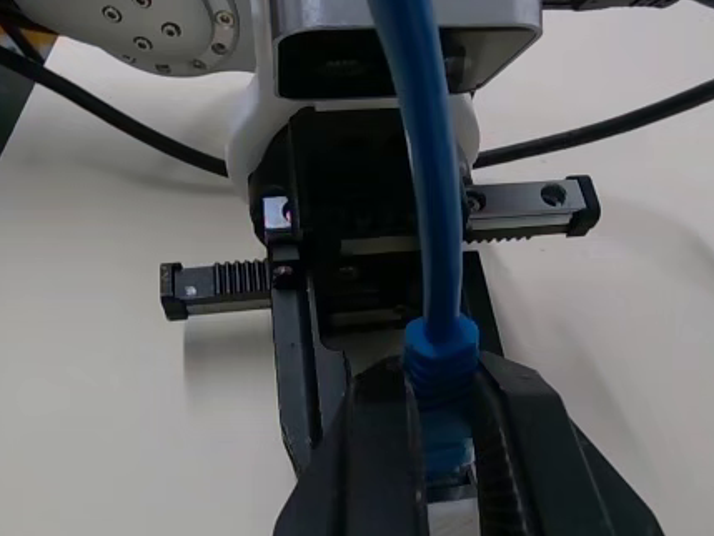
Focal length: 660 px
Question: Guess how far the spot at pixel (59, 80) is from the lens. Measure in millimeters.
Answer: 230 mm or so.

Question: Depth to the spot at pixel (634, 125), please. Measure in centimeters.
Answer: It's 22.9 cm away.

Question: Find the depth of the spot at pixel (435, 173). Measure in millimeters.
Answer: Roughly 67 mm.

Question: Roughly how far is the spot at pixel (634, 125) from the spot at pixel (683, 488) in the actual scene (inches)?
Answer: 5.1 in

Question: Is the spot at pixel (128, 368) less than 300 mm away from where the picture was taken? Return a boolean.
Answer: true

